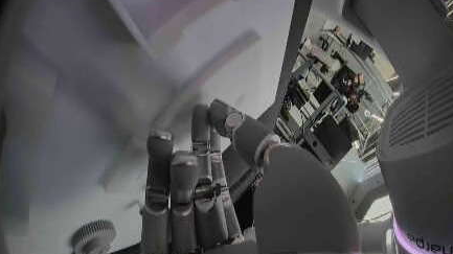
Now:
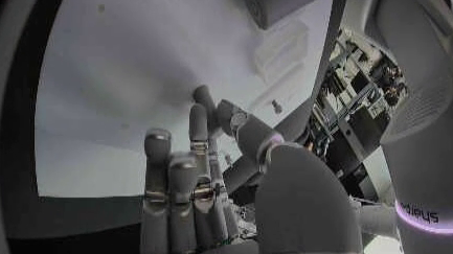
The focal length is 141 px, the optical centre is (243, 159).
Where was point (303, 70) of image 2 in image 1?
[260, 53]
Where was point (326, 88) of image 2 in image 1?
[289, 101]
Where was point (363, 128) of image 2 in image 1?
[328, 137]
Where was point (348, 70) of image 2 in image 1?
[309, 82]
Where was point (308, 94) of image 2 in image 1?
[269, 100]
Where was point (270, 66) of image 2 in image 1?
[174, 23]
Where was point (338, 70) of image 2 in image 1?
[301, 81]
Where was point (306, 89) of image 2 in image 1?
[266, 91]
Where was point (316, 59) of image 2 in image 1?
[281, 36]
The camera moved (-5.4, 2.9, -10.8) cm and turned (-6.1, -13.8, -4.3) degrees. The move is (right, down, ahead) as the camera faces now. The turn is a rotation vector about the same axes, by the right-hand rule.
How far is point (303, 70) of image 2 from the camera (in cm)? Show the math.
Same point in image 1: (260, 53)
Lens distortion: too large to triangulate
Depth ≈ 21.9 cm
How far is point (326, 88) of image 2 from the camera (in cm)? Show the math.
Same point in image 1: (289, 101)
Lens distortion: too large to triangulate
Depth ≈ 113.5 cm
